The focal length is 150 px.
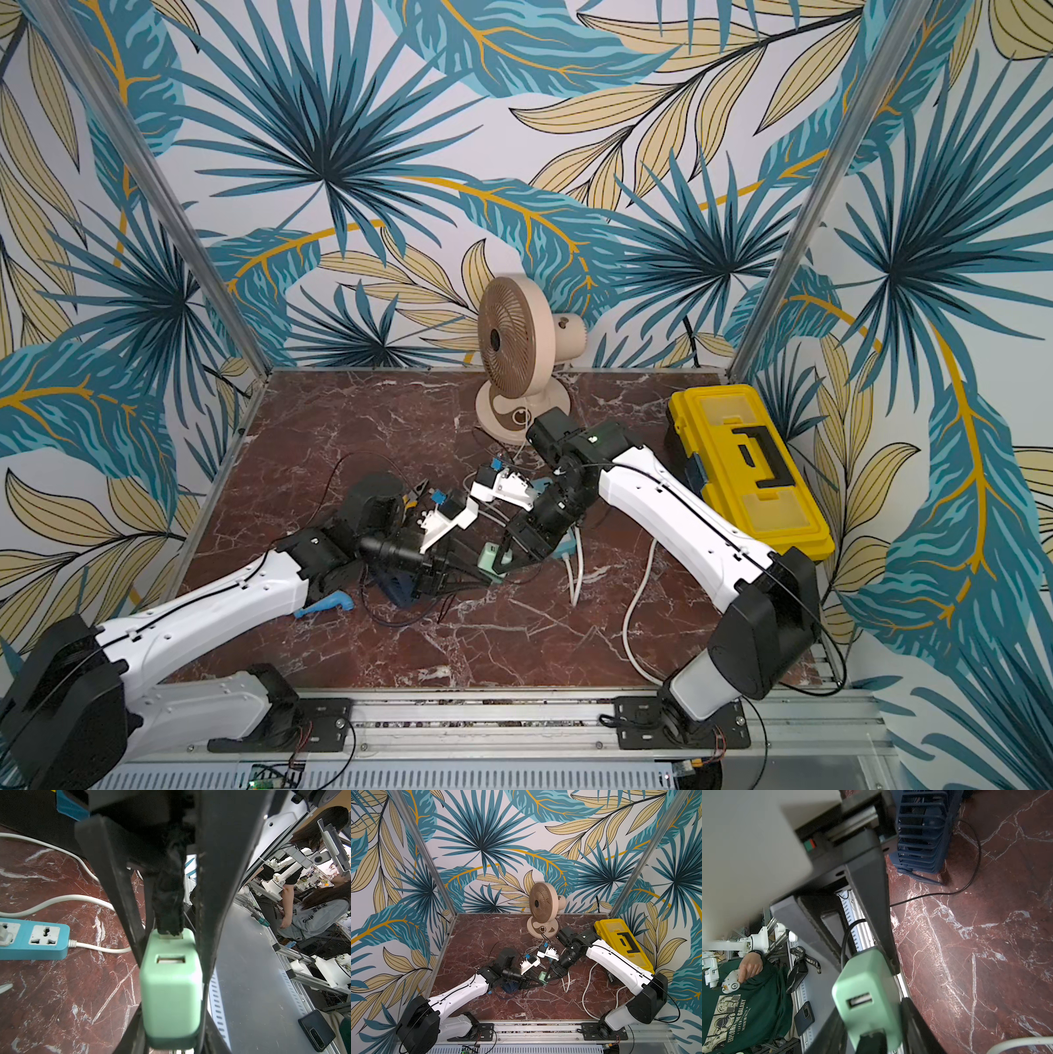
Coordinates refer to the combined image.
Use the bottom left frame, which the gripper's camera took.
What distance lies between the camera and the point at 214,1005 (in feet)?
1.145

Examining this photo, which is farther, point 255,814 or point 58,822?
point 58,822

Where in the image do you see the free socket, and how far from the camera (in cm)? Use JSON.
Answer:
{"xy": [45, 935], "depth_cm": 23.4}

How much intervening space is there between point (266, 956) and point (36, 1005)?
27.83 inches

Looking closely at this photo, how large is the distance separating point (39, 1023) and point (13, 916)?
17.3 centimetres

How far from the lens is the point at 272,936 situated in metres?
0.767

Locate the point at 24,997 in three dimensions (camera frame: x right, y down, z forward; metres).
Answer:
(-0.212, 0.098, 0.199)

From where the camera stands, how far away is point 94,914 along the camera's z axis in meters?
0.330

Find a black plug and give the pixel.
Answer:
(168, 904)

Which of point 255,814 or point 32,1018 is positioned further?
point 32,1018

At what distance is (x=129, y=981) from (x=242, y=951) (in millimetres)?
421

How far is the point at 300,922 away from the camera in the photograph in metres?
1.681

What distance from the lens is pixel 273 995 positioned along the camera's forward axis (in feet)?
1.585

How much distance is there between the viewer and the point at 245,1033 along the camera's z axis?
0.347 meters

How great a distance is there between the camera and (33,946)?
8.37 inches

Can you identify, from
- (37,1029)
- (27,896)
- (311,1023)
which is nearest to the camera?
(37,1029)

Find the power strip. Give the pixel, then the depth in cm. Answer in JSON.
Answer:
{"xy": [17, 947], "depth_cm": 20.2}

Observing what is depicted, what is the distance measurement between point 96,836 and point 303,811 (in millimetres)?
328

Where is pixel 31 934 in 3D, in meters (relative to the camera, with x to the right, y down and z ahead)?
(-0.223, 0.018, 0.219)

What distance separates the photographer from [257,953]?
0.593m
